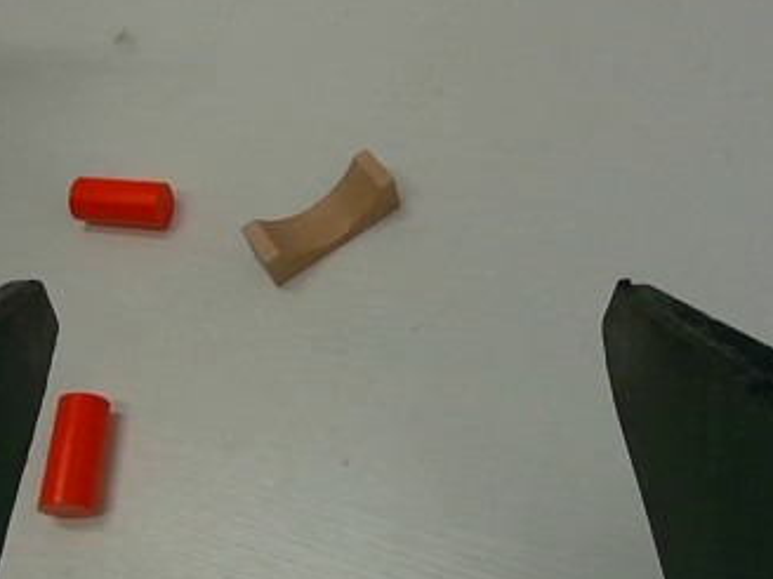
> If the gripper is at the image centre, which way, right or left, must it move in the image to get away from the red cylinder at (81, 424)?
right
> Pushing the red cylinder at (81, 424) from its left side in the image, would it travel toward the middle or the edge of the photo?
the middle
